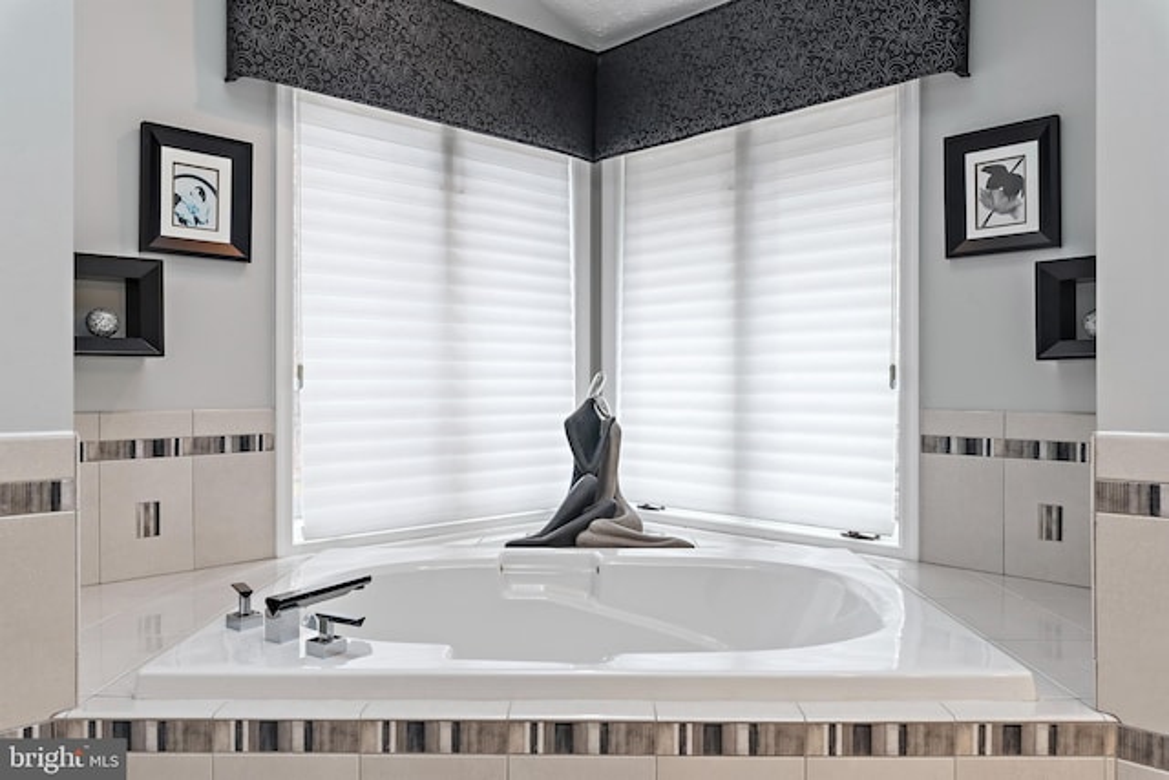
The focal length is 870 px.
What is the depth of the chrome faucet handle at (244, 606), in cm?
181.3
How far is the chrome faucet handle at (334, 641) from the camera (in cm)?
163.6
